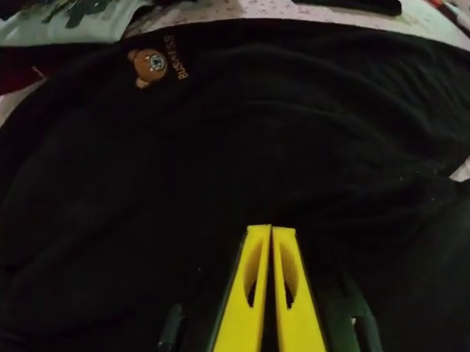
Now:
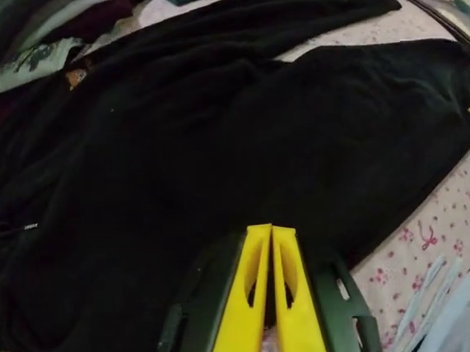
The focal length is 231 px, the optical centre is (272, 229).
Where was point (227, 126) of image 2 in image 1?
[400, 296]
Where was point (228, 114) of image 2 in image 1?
[403, 277]
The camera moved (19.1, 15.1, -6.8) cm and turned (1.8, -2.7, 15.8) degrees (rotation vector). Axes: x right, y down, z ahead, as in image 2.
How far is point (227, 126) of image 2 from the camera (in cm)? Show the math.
Match in image 1: (400, 296)
Lens distortion: too large to triangulate
Depth ≈ 25.0 cm
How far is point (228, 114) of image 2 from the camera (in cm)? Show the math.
Match in image 1: (403, 277)
Lens distortion: too large to triangulate
Depth ≈ 25.4 cm
